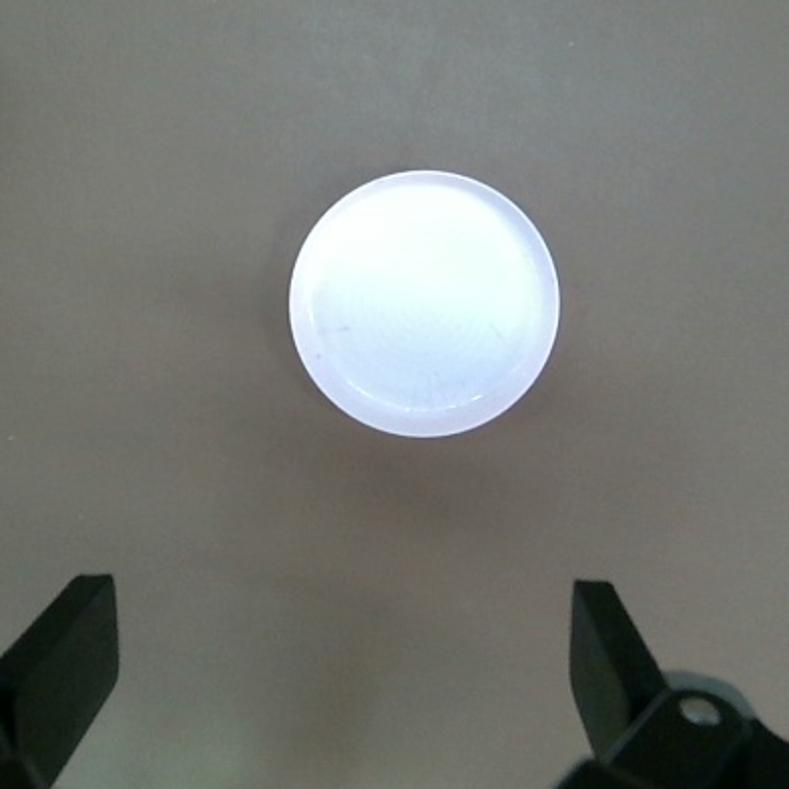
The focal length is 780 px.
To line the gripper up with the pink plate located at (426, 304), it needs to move 3 centimetres to the right.
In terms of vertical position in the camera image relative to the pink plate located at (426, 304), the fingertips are further down.
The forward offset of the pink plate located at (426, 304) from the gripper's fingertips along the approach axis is 39 centimetres.
